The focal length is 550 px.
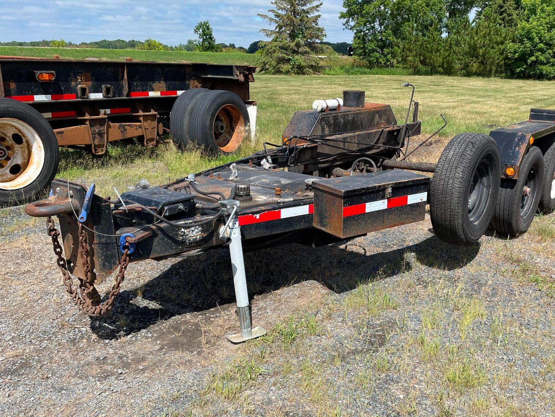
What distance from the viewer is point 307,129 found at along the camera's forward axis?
5.49 m

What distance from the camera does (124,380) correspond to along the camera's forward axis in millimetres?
3037

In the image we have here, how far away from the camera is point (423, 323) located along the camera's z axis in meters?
3.58

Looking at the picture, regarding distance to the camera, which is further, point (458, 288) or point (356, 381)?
point (458, 288)

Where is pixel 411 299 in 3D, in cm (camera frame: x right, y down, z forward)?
(99, 67, 398)

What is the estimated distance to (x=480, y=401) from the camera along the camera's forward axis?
280 centimetres

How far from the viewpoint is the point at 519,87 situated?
28.1 meters

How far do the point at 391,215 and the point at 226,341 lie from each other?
1390 mm

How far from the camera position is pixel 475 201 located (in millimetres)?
4440

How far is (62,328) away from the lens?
12.0 feet

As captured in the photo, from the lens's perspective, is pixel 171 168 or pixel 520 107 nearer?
pixel 171 168

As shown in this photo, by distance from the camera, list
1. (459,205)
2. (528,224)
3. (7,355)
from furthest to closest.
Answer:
1. (528,224)
2. (459,205)
3. (7,355)

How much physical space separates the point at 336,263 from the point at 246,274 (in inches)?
32.2

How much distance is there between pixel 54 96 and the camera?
7599 millimetres

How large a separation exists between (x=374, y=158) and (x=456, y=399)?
11.3 feet

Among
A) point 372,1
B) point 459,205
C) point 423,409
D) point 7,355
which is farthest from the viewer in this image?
point 372,1

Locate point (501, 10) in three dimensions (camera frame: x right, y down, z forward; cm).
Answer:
(1992, -1758, 4803)

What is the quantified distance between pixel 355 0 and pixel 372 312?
53.7 meters

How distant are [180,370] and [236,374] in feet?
1.10

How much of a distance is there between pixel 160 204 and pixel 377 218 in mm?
1426

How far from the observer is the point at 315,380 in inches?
117

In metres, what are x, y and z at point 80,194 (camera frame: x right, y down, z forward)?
(-1.08, -0.08, 3.02)

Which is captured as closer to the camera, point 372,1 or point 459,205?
point 459,205
